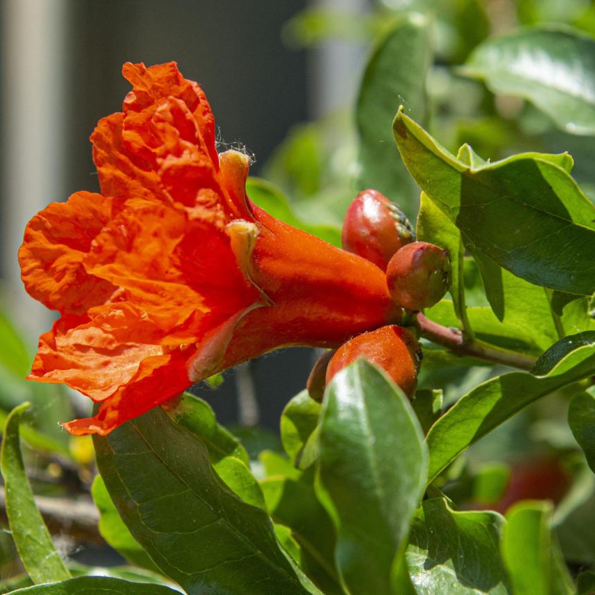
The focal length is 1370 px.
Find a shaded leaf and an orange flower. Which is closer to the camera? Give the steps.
Shaded leaf: pixel (384, 100), depth ≈ 21.4 cm
Orange flower: pixel (179, 263), depth ≈ 15.8 cm
Compare the depths: 15.8 < 21.4
Closer to the camera: orange flower
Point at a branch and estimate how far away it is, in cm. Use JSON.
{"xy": [518, 358], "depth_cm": 17.9}
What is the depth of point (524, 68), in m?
0.228
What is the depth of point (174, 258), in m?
0.158
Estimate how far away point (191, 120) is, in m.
0.162
